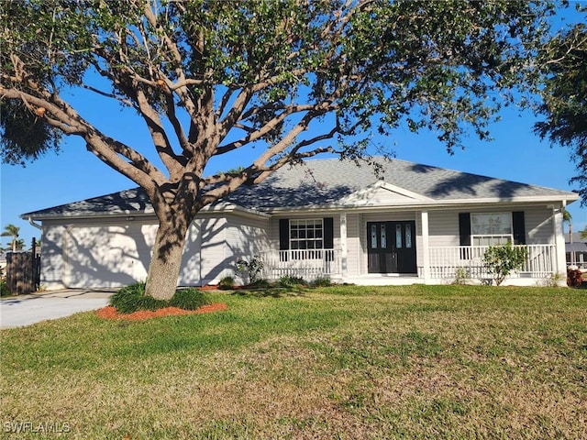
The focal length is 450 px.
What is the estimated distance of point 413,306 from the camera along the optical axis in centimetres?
983

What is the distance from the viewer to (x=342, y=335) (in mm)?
6816

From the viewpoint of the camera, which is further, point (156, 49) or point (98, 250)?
point (98, 250)

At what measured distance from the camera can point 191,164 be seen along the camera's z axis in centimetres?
996

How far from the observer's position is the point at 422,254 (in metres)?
15.9

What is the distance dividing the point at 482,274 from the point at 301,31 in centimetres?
1009

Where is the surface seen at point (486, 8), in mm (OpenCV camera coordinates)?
(3933, -4307, 9125)

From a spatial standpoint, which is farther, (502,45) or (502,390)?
(502,45)

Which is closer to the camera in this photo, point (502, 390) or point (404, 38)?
point (502, 390)

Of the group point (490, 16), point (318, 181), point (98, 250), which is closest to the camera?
point (490, 16)

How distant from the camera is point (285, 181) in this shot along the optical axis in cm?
1952

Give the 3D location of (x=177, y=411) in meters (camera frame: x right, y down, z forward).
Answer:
(-1.07, 1.76, 4.12)

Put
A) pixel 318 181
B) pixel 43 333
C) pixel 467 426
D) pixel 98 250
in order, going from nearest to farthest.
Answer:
pixel 467 426, pixel 43 333, pixel 98 250, pixel 318 181

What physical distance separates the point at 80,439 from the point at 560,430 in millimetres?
3859

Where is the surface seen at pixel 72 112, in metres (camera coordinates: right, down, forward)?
(-4.62, -2.26, 9.38)

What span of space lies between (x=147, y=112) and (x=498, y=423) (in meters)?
9.15

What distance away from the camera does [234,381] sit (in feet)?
16.0

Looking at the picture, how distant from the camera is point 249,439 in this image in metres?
3.54

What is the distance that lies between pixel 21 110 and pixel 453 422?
14623 millimetres

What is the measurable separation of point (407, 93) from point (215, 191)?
15.5ft

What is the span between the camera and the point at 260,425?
3768 millimetres

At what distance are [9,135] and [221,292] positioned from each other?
33.0 feet

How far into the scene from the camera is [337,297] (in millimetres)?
11891
